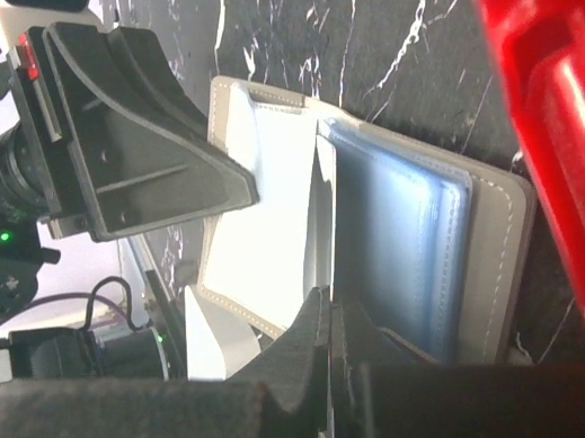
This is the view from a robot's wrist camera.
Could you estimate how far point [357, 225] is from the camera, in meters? 0.149
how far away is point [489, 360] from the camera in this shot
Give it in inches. 4.4
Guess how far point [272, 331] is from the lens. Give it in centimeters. 20.7
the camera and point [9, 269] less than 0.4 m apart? yes
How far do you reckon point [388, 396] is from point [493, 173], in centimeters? 8.3
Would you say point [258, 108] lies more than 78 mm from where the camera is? yes
